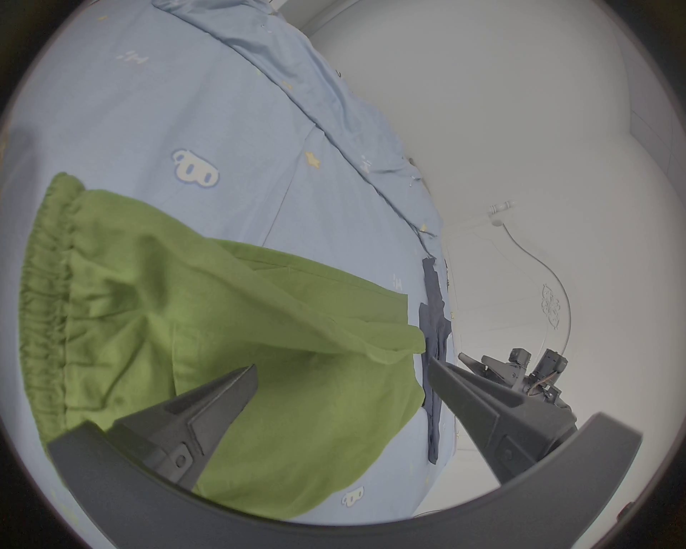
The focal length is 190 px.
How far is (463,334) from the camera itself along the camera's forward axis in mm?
857

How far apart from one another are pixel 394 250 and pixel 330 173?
243 millimetres

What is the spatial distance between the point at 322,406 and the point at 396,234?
0.438 meters

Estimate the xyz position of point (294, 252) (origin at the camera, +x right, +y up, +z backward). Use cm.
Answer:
(-5.4, 2.5, -20.4)

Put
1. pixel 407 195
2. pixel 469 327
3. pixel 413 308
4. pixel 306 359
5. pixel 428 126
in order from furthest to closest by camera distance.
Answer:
1. pixel 428 126
2. pixel 469 327
3. pixel 407 195
4. pixel 413 308
5. pixel 306 359

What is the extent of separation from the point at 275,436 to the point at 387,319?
25.2cm

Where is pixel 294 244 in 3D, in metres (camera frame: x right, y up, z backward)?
(-0.055, 0.035, -0.206)

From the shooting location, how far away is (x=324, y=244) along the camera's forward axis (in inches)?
9.78

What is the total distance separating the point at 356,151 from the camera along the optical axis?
0.373 metres

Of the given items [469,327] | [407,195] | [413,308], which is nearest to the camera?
[413,308]

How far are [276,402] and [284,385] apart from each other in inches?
0.64

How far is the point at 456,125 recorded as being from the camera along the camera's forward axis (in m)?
0.998

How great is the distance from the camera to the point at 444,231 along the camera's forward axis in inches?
46.99

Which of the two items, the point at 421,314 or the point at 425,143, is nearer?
the point at 421,314

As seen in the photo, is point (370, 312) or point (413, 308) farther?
point (413, 308)

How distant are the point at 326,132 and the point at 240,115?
0.198 m

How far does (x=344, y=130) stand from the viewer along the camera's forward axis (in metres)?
0.348

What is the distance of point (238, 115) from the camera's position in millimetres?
169

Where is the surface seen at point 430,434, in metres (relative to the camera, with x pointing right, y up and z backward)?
(0.254, -0.464, -0.401)

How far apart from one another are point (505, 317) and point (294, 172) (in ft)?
3.579

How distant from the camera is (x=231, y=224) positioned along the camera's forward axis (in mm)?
151

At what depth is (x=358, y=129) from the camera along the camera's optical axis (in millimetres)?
364

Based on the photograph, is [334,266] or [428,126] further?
[428,126]
